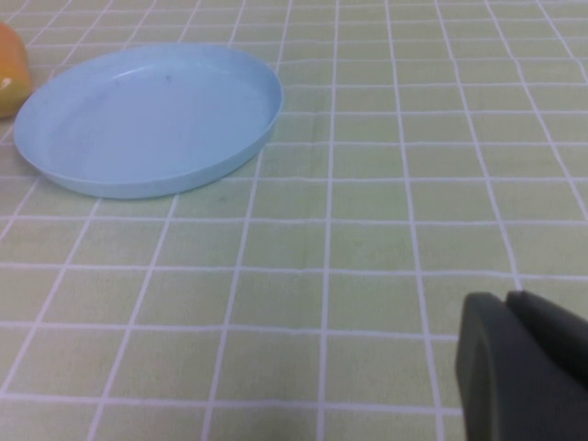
**Question:** Say how far the blue plate at column 151, row 116 is from the spot at column 63, row 93. Give it in cm.
**Answer:** Around 7.5 centimeters

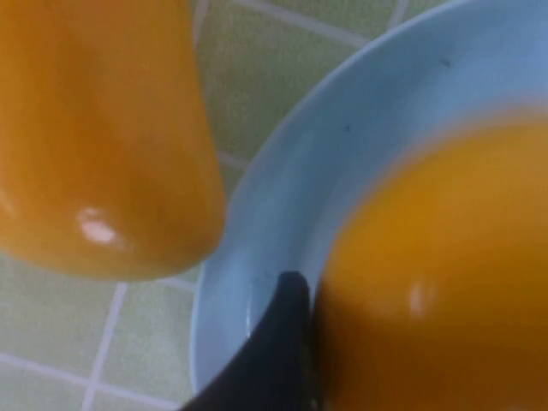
**Question:** Say how far the spot at column 72, row 277 is from the held mango at column 437, row 274. Give it in cm.
**Answer:** Around 12.1 centimeters

